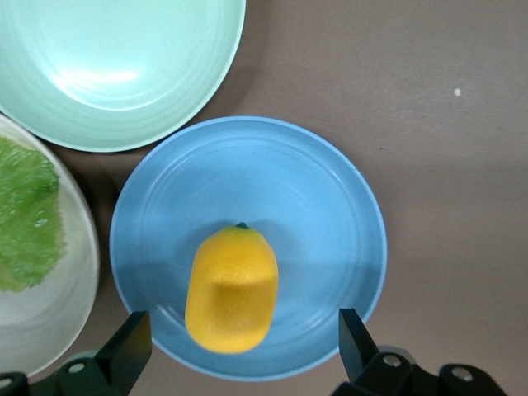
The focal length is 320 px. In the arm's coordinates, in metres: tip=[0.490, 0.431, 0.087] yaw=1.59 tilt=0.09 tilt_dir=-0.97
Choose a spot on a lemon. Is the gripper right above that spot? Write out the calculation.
Lemon: at (233, 284)
Spot straight below the gripper: (250, 293)
Error right in the picture ≈ -0.010 m
Error up in the picture ≈ 0.005 m
Picture right, in the arm's axes = (cos(yaw), sin(yaw)) = (cos(1.59), sin(1.59)) = (-0.019, 1.000)
Picture up, in the arm's axes = (-sin(yaw), cos(yaw)) = (-1.000, -0.019)
Move = error right × picture right + error up × picture up = -0.010 × (-0.019, 1.000) + 0.005 × (-1.000, -0.019) = (-0.005, -0.010) m
Goal = tip + move = (0.490, 0.431) + (-0.005, -0.010) = (0.485, 0.421) m
Length of the move = √((-0.005)² + (-0.010)²) = 0.011 m
Lined up (within 0.02 m)? 0.011 < 0.02, so yes
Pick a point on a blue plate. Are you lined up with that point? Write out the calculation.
Blue plate: at (266, 173)
Spot straight below the gripper: (250, 293)
Error right in the picture ≈ 0.007 m
Error up in the picture ≈ 0.066 m
Picture right, in the arm's axes = (cos(yaw), sin(yaw)) = (cos(1.59), sin(1.59)) = (-0.019, 1.000)
Picture up, in the arm's axes = (-sin(yaw), cos(yaw)) = (-1.000, -0.019)
Move = error right × picture right + error up × picture up = 0.007 × (-0.019, 1.000) + 0.066 × (-1.000, -0.019) = (-0.066, 0.006) m
Goal = tip + move = (0.490, 0.431) + (-0.066, 0.006) = (0.424, 0.437) m
Length of the move = √((-0.066)² + 0.006²) = 0.066 m
Lined up (within 0.02 m)? 0.066 ≥ 0.02, so no
